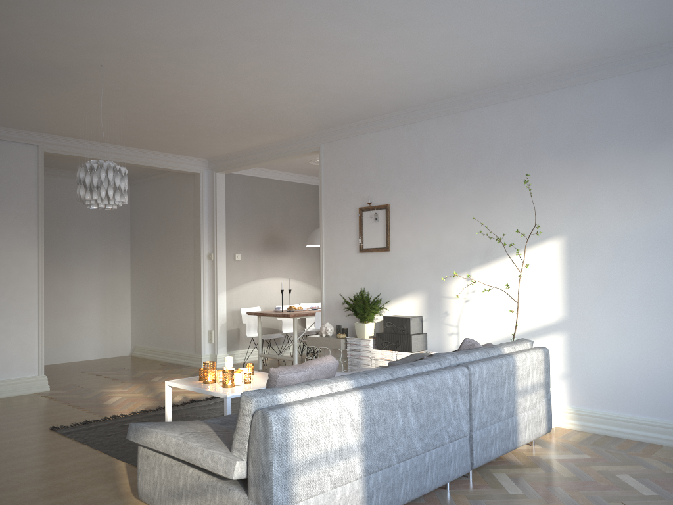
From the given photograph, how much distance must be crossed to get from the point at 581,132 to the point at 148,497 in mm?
3916

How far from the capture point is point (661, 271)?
13.5 ft

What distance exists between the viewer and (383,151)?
5.86m

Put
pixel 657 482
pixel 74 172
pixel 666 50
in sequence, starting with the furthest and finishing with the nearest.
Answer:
pixel 74 172 → pixel 666 50 → pixel 657 482

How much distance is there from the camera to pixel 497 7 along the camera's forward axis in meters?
3.44

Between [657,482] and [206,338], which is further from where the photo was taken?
[206,338]

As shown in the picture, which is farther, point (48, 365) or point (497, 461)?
point (48, 365)

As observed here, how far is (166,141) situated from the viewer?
22.1 ft

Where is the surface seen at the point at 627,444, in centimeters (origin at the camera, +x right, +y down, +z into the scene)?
(205, 128, 409)

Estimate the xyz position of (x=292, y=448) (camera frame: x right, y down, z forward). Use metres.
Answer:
(-0.17, 0.75, 2.32)

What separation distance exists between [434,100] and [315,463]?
149 inches

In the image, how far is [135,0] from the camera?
3.31 metres

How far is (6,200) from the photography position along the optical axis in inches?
241

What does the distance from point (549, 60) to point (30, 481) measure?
14.8 ft

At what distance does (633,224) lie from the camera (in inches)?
167

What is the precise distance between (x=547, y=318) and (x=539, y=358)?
800mm

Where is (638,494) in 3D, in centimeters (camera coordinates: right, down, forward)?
(164, 127, 317)

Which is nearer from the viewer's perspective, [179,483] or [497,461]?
[179,483]

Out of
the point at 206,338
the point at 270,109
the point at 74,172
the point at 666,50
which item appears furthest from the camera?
the point at 74,172

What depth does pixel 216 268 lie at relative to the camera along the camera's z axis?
25.7 feet

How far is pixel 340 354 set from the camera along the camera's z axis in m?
6.24

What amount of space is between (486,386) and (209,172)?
18.2 feet

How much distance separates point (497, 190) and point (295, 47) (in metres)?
2.12
